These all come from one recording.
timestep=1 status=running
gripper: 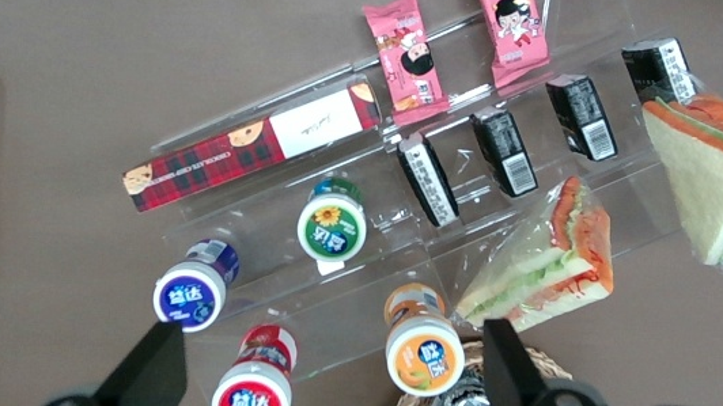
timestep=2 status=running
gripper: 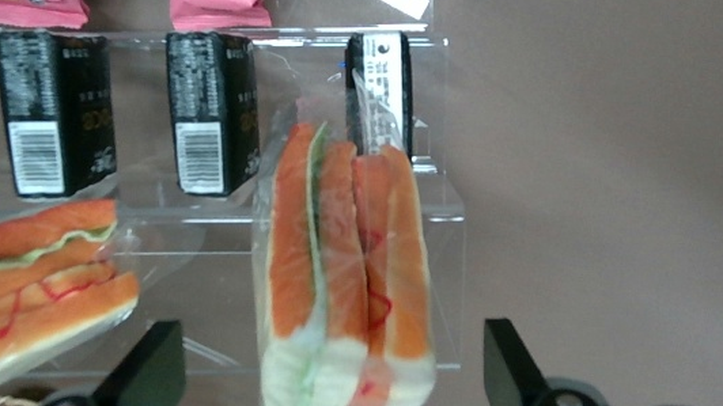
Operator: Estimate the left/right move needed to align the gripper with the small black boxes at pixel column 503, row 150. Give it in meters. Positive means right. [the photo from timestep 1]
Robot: +0.118
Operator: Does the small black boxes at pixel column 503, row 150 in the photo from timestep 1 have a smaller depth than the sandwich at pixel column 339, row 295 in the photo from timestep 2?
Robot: Nope.
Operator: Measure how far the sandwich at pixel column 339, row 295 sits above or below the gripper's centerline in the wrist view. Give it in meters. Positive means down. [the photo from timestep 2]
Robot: -0.017
